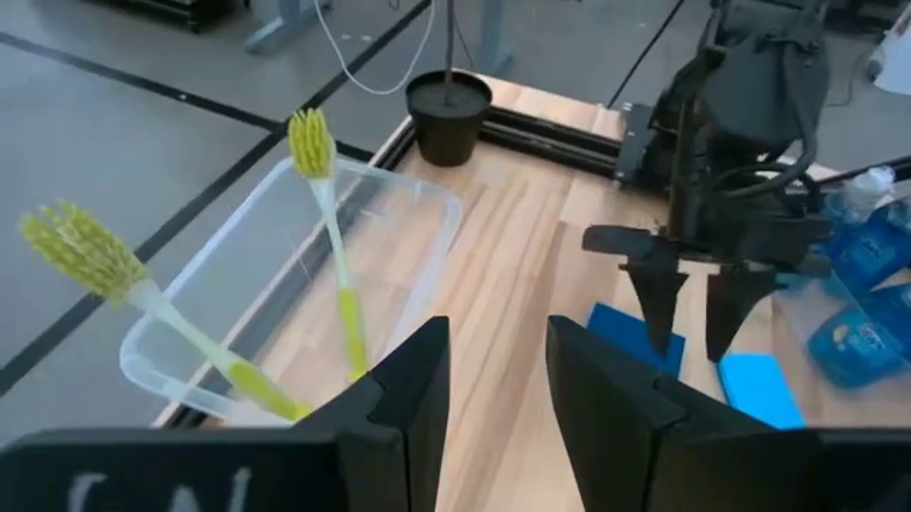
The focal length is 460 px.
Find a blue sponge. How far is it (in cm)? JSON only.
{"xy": [618, 327], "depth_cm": 51.4}
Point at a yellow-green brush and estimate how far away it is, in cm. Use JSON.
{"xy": [80, 248], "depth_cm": 26.9}
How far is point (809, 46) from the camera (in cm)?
26.1
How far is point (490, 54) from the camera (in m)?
2.37
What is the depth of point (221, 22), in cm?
268.5
